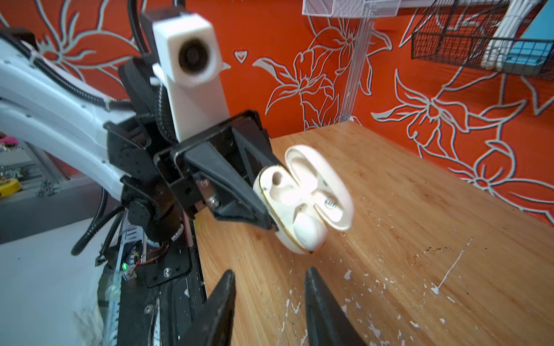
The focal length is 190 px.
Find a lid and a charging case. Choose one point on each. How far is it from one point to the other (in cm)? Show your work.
Lid: pixel (320, 183), depth ≈ 11.3 cm
Charging case: pixel (304, 195), depth ≈ 11.7 cm
Gap in the image plane ≈ 1.1 cm
Depth gap = 11.7 - 11.3 = 0.4 cm
Straight-line distance = √(gap in the image plane² + depth gap²) = √(1.1² + 0.4²) = 1.2 cm
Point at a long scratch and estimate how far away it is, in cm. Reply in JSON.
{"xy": [433, 289], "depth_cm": 32.3}
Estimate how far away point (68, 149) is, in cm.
28.9
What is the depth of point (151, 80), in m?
0.169
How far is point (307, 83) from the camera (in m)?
0.746
